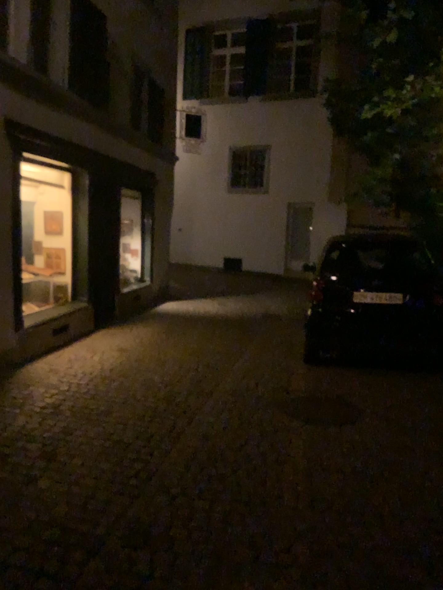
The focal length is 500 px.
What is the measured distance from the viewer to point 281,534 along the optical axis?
2547 millimetres

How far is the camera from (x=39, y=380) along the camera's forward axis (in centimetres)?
473

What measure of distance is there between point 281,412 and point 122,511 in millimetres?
1894

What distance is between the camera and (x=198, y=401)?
451 centimetres

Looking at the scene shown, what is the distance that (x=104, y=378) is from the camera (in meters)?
4.93

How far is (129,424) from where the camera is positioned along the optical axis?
3896 mm

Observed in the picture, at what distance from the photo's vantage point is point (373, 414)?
4219 millimetres

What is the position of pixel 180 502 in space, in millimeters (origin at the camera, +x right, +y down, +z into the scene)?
(-231, 1220, 2832)

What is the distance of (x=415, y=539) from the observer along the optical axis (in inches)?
98.4

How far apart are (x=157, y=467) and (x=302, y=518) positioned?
102cm

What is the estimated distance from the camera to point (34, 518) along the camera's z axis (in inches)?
103

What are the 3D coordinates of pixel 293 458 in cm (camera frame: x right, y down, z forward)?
(50, 117, 340)

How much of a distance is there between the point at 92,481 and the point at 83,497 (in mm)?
178

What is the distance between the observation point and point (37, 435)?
140 inches

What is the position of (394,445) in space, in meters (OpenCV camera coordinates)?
(1.27, 1.14, 3.63)
